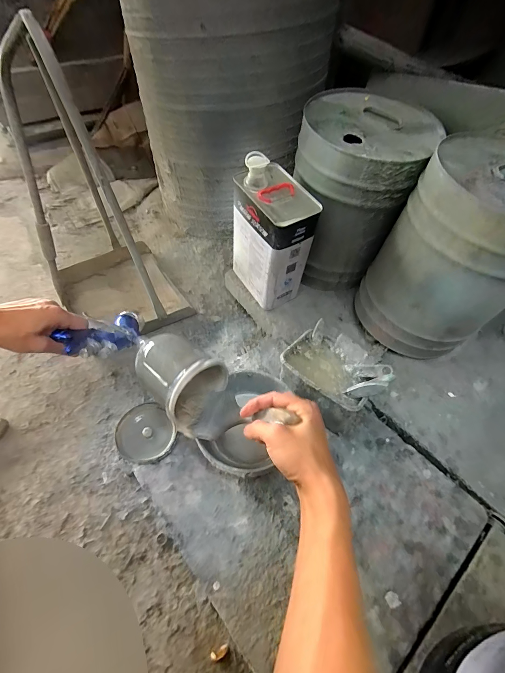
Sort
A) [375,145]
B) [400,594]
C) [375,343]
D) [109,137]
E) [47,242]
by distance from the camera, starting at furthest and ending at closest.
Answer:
[109,137]
[375,343]
[47,242]
[375,145]
[400,594]

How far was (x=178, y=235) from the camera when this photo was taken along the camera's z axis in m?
0.941

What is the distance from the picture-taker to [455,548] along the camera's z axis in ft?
1.493

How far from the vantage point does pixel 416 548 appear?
0.455 m

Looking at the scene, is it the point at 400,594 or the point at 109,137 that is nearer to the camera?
the point at 400,594

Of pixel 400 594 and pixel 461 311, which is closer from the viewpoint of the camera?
pixel 400 594

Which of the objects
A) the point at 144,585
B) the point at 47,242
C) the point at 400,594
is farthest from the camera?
the point at 47,242

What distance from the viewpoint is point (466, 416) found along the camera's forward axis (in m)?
0.588

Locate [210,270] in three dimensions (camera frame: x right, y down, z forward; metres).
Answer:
(-0.122, -0.190, 0.887)

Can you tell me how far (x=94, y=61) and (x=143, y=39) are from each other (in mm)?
804

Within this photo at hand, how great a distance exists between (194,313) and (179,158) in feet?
1.364

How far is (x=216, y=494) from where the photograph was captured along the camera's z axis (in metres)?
0.495

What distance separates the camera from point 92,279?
85.8cm

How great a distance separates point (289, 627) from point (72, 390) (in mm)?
622

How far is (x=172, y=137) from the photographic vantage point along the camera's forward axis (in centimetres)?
77.3

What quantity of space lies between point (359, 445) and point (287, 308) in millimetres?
353

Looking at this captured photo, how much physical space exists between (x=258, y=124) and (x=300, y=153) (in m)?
0.192

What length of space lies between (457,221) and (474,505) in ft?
1.450

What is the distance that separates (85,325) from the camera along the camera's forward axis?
1.490 feet

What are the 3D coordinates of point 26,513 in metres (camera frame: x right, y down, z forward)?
(-0.394, 0.307, 0.537)

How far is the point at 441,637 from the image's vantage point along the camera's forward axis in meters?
0.395

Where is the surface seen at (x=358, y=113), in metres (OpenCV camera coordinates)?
(0.200, -0.420, 0.580)
